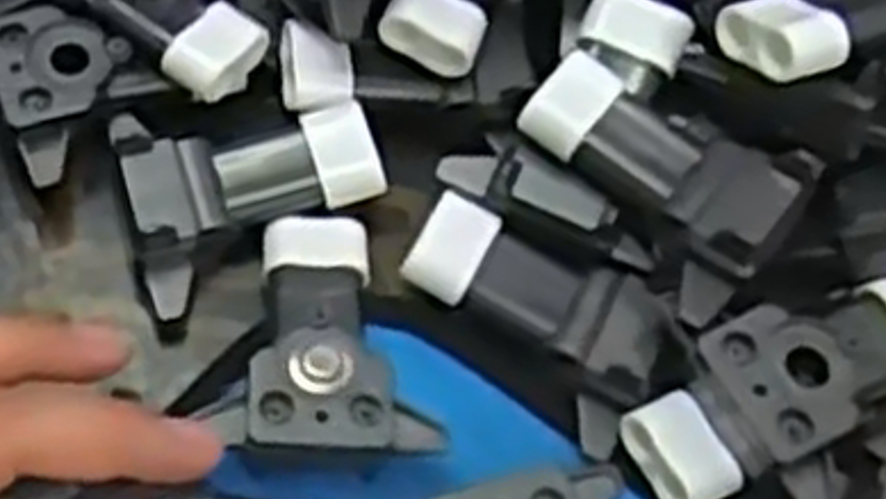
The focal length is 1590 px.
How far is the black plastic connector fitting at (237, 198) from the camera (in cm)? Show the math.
Opposite edges: (128, 230), (386, 177)
Actual size ≈ 6.6 cm
Apparent size = √((386 − 128)² + (230 − 177)²) = 263 px
Distance = focal length × actual size ÷ apparent size = 1590 × 6.6 ÷ 263 = 39.9 cm
